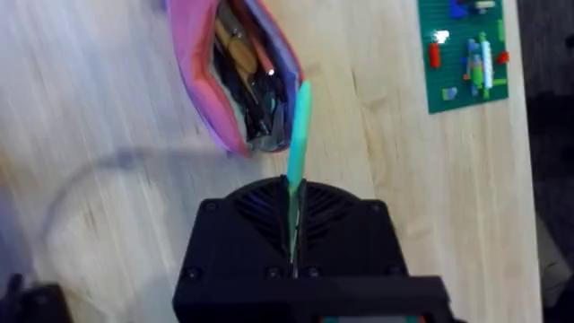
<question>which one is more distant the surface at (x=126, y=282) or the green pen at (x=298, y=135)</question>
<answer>The surface at (x=126, y=282)</answer>
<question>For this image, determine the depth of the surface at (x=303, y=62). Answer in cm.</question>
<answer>40.7 cm</answer>
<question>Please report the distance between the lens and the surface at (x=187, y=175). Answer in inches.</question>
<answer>14.6 in</answer>
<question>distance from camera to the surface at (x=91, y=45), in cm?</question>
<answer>32.9 cm</answer>
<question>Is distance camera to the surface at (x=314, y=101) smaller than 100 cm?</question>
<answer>Yes</answer>
